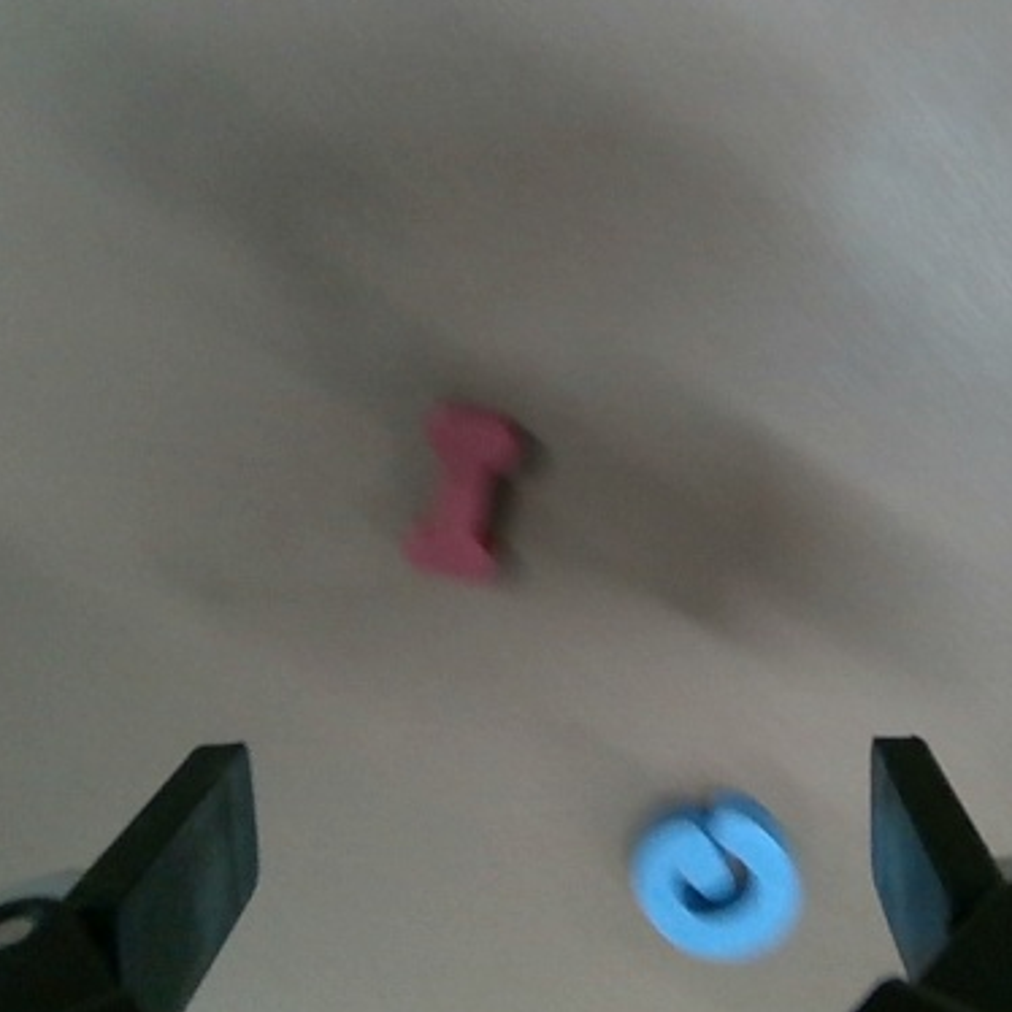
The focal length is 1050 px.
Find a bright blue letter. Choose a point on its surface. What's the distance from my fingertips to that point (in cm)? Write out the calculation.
Where the fingertips would meet: pixel (565, 756), depth ≈ 16.4 cm
Bright blue letter: pixel (715, 883), depth ≈ 20.7 cm
Forward = object depth - fingertip depth = 20.7 - 16.4 = 4.3 cm
Right of the fingertips ≈ 2.7 cm
Down from the fingertips ≈ 4.1 cm
Total distance = √(forward² + right² + down²) = √(4.3² + 2.7² + 4.1²) = 6.5 cm
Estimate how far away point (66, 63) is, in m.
0.184
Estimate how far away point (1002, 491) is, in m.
0.192
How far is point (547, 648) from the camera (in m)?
0.203
